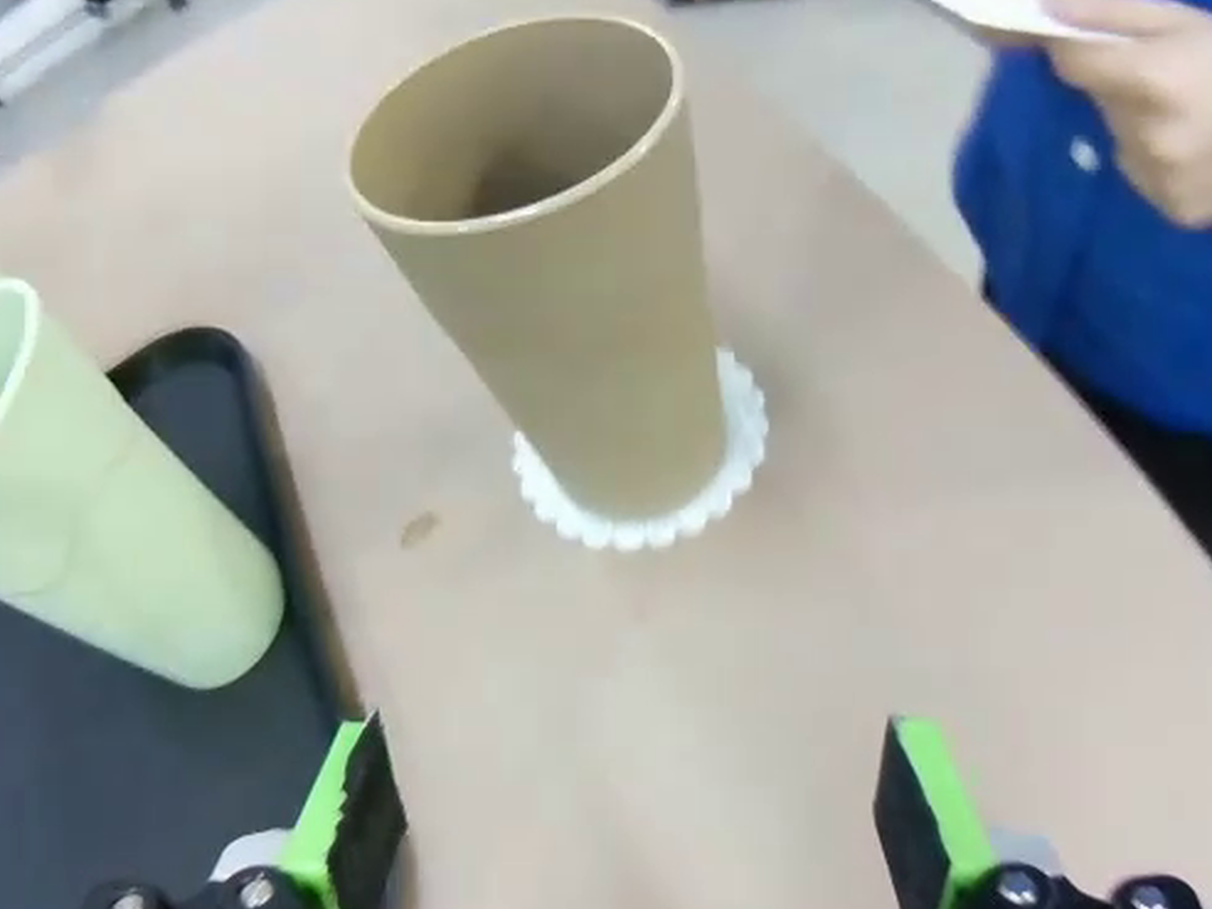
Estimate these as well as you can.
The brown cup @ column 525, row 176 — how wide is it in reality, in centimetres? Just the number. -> 7.0
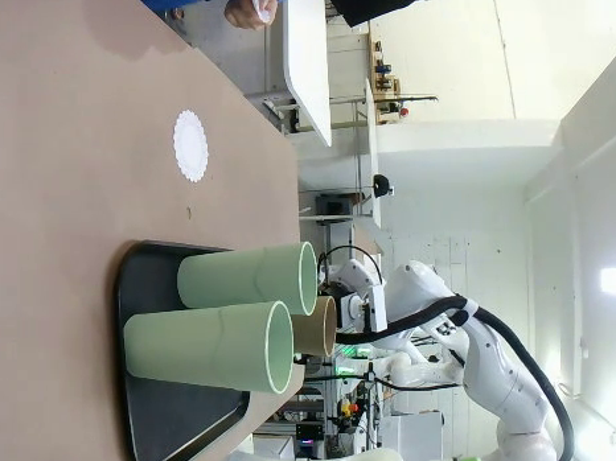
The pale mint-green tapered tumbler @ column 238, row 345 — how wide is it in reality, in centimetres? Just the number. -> 7.0
